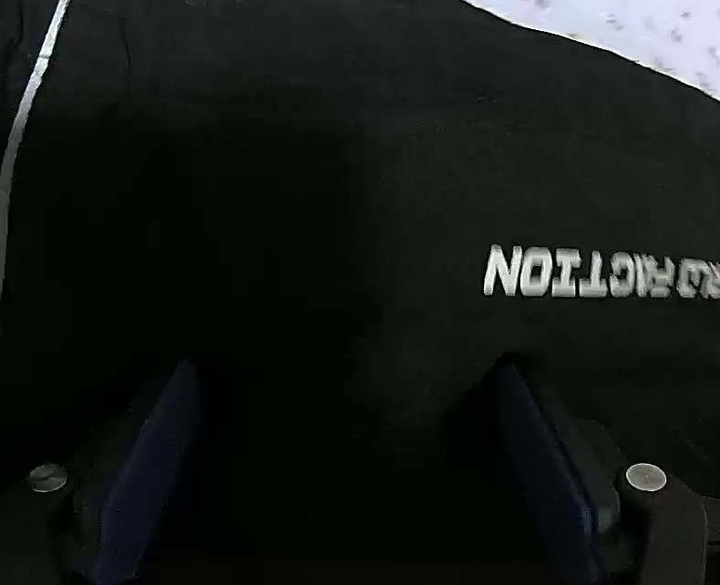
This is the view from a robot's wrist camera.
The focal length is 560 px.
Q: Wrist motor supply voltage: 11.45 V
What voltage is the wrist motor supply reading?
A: The wrist motor supply reads 11.45 V.
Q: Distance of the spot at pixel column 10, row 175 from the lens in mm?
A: 114
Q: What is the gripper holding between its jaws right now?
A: Nothing between the jaws
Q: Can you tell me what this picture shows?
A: A robot gripper's two jaws are over a black piece of fabric with white lettering and a white stripe, with a pale patterned surface showing at the top right corner.
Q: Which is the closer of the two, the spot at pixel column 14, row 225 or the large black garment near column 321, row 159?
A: spot at pixel column 14, row 225
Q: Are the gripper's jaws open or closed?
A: Open
